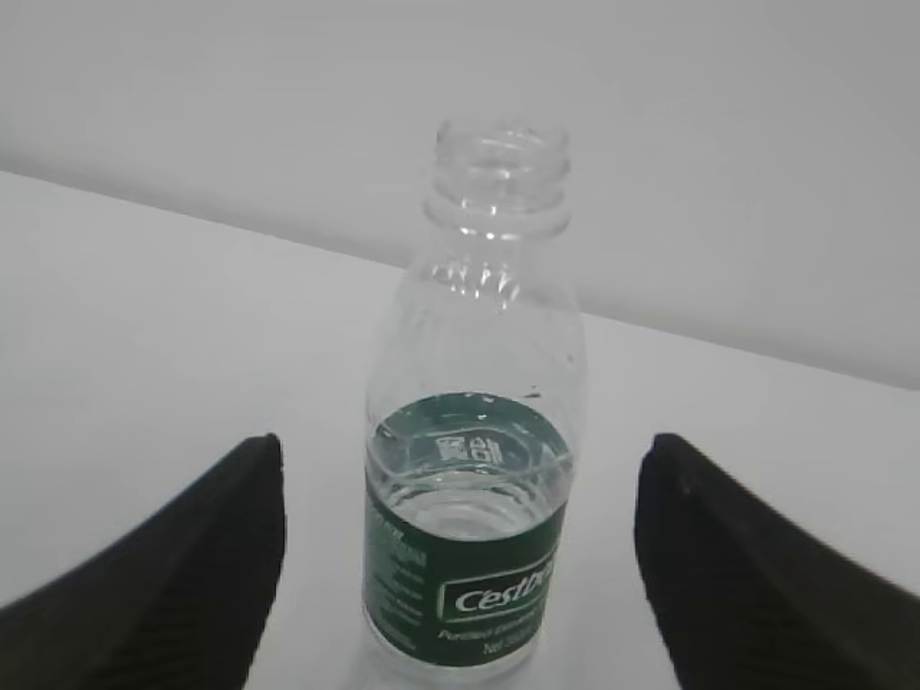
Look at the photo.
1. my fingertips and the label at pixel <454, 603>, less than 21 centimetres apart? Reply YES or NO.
YES
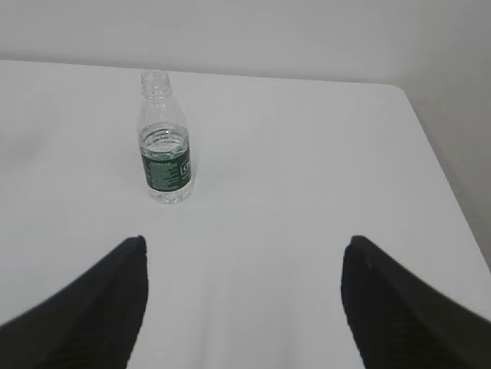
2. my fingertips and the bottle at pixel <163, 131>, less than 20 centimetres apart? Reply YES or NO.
NO
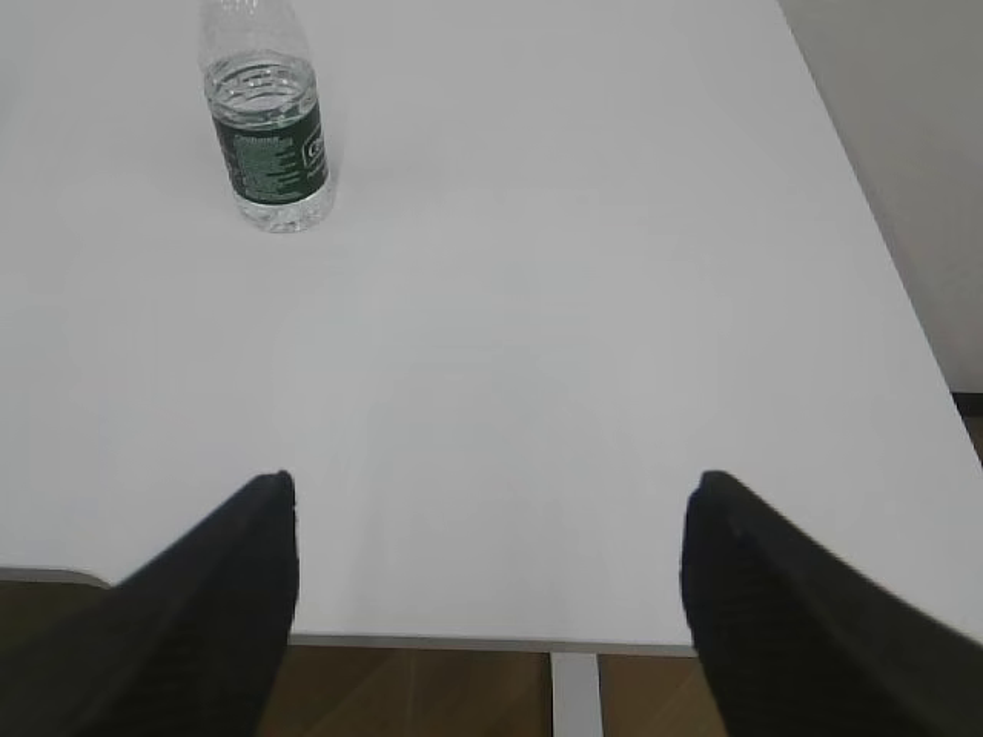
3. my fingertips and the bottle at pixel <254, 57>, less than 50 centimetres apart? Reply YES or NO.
YES
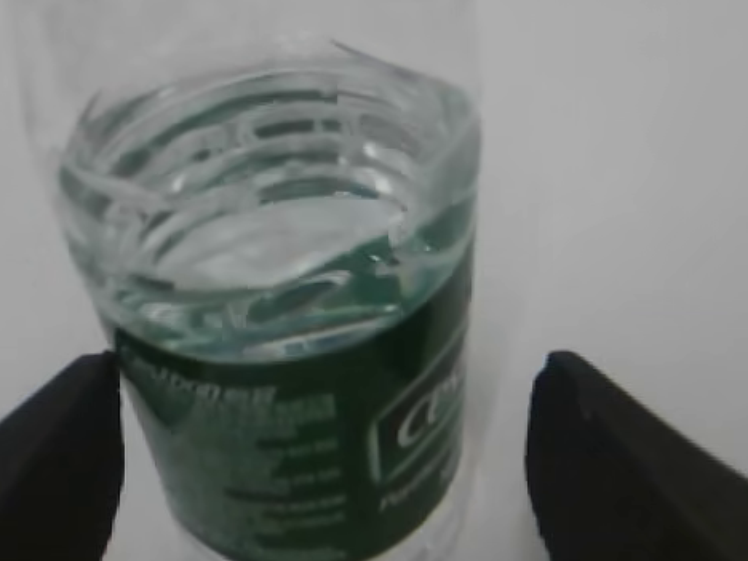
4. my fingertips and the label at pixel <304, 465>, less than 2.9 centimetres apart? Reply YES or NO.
YES
